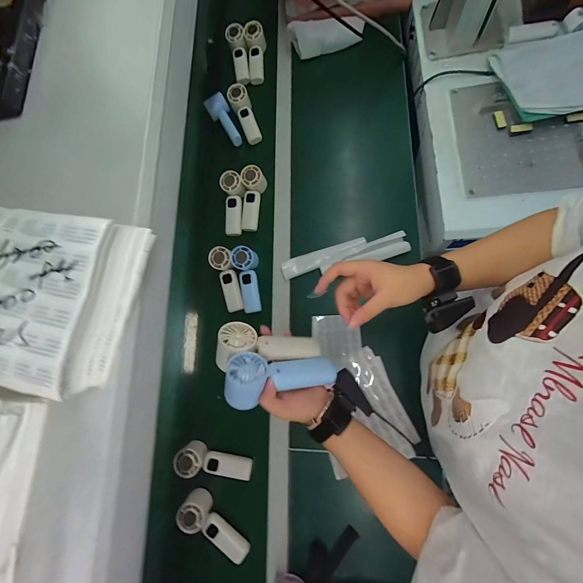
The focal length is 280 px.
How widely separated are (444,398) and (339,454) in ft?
0.494

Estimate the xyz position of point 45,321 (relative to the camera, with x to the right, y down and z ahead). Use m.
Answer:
(-0.154, 0.019, 0.177)

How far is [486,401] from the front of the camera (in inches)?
10.48

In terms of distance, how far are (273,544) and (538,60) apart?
1142 mm

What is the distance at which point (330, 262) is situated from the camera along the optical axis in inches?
24.67

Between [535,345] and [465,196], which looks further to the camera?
[465,196]

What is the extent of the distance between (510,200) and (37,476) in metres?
0.805

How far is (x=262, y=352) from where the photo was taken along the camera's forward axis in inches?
16.01

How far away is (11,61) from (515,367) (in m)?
0.548

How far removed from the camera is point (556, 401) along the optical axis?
224mm

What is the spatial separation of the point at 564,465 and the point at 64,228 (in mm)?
374

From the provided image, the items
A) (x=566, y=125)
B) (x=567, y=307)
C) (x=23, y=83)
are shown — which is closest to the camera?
(x=567, y=307)

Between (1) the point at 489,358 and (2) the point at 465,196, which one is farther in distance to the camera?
(2) the point at 465,196

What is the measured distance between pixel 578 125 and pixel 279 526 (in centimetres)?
101.1

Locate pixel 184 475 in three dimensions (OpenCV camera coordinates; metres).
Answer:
(-0.211, 0.362, 0.557)

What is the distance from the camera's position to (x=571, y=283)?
244 millimetres

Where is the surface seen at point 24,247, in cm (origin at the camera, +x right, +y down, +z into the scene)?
(-18.0, -3.0, 19.1)

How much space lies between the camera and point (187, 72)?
1.035 ft

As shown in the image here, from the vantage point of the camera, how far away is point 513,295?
295 mm

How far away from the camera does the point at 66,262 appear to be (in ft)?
0.600

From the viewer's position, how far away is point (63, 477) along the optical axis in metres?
0.214

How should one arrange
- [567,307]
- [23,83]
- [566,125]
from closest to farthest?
[567,307], [23,83], [566,125]

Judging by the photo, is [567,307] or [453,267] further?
[453,267]
